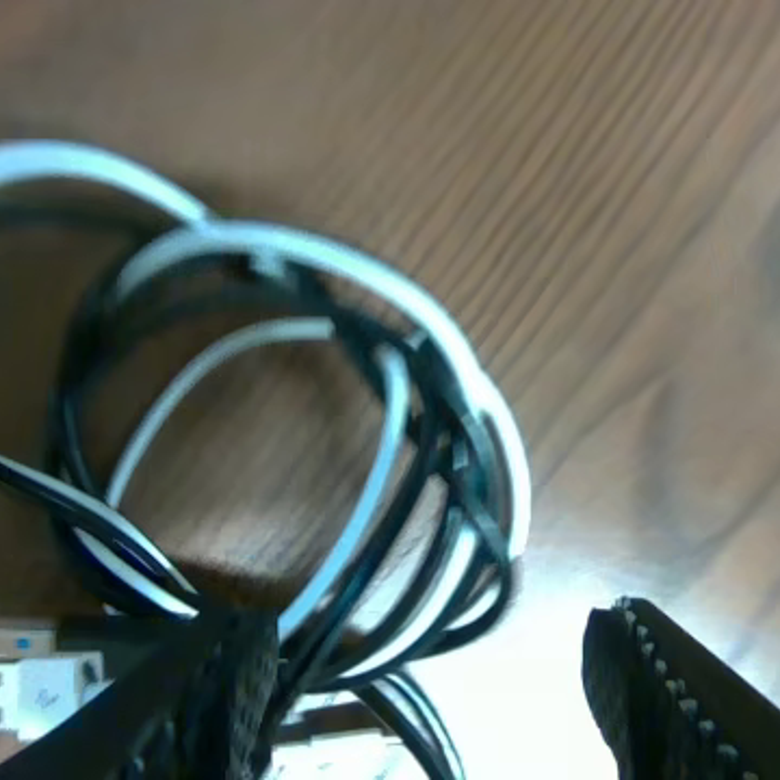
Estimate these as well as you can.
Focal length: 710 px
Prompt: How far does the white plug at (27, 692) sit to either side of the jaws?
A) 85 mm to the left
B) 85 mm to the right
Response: A

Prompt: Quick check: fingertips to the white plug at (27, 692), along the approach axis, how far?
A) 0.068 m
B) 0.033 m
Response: B

